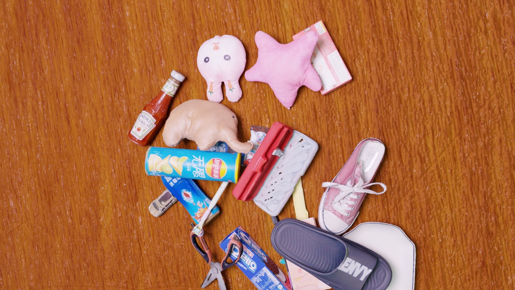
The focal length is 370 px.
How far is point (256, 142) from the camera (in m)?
0.865
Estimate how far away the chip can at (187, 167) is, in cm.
85.2
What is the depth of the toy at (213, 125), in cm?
85.8
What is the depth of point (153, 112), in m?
0.888
